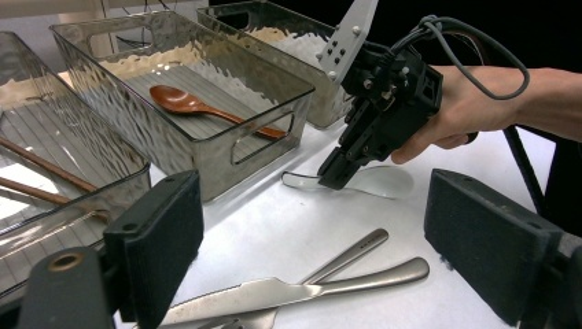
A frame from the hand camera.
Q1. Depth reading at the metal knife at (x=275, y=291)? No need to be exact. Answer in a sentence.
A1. The metal knife at (x=275, y=291) lies at roughly 22 cm from the camera.

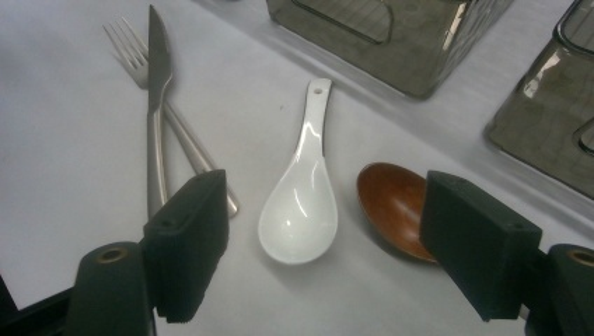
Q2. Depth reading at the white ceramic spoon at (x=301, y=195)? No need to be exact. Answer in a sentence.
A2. The white ceramic spoon at (x=301, y=195) lies at roughly 17 cm from the camera.

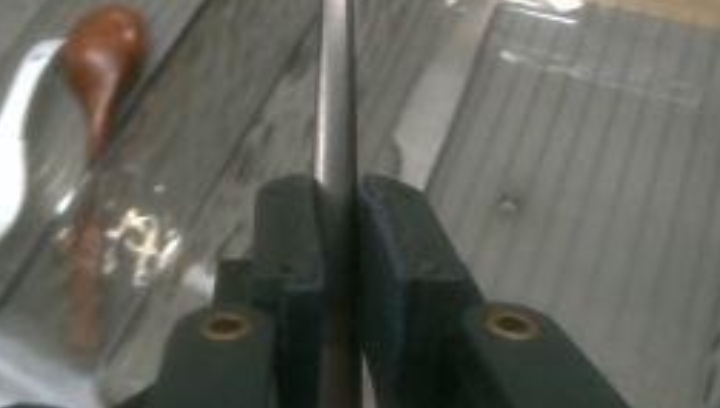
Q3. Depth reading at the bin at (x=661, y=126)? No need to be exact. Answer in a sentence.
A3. The bin at (x=661, y=126) lies at roughly 26 cm from the camera.

